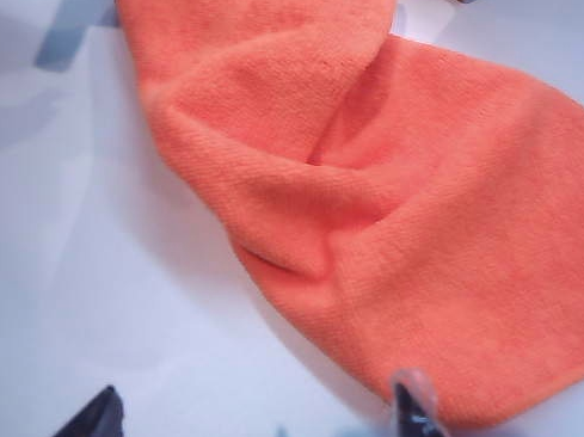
Relative to my fingers, the orange cloth at (430,209) is on my right.
The orange cloth at (430,209) has a depth from the camera of 20.7 cm.
